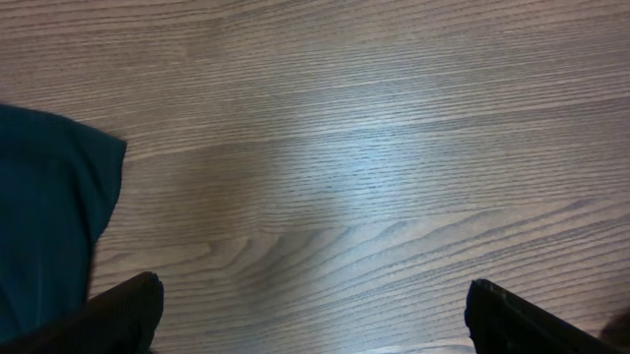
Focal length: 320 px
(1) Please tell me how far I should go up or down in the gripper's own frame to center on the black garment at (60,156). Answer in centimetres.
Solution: down: 3.5
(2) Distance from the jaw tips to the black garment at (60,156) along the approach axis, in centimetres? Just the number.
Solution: 19.0
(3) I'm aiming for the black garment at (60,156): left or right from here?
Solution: left
